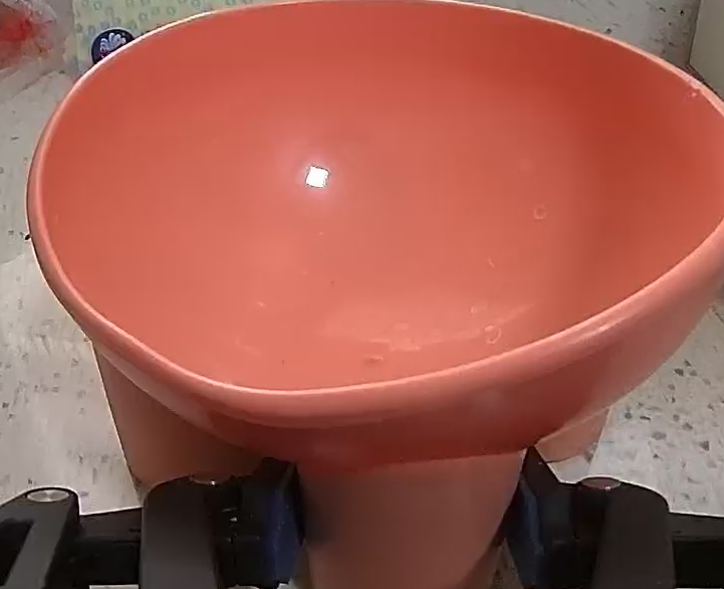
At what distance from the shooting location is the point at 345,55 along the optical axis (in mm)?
189

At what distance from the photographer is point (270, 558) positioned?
0.10 meters

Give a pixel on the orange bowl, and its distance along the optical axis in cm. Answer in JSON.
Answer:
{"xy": [391, 209], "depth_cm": 18.4}

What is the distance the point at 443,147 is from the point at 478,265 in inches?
1.32

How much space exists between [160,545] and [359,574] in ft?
0.14

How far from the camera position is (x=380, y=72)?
0.19 m

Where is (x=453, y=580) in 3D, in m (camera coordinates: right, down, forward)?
(0.014, 0.046, 0.114)

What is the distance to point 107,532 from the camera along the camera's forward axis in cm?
9.3

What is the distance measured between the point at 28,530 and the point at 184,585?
0.082 feet

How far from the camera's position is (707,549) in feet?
0.28

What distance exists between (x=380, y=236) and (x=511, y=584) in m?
0.09

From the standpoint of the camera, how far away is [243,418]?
0.275ft

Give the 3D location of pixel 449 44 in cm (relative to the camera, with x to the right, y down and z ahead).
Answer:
(2.2, -6.5, 18.6)

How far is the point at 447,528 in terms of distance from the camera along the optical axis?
10.4cm

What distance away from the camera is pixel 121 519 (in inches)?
3.84
